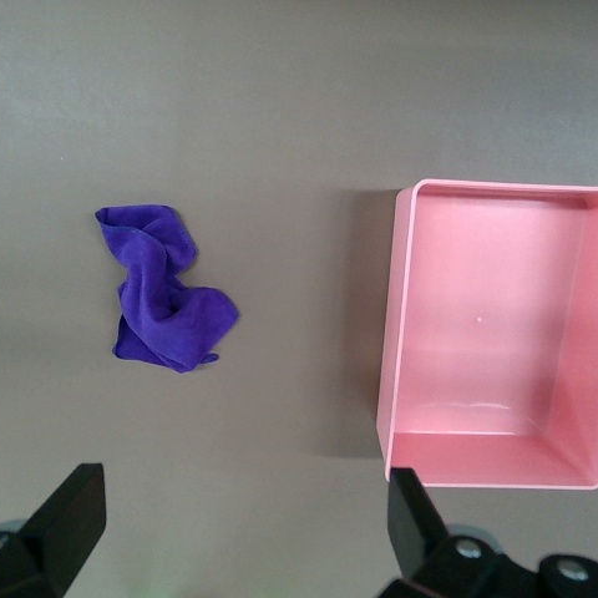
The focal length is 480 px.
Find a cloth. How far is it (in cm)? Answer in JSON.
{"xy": [173, 324], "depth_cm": 50.9}
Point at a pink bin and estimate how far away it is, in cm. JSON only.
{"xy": [517, 285], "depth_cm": 56.4}
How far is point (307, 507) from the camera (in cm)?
63.3
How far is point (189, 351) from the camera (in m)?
0.543
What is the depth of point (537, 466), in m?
0.547
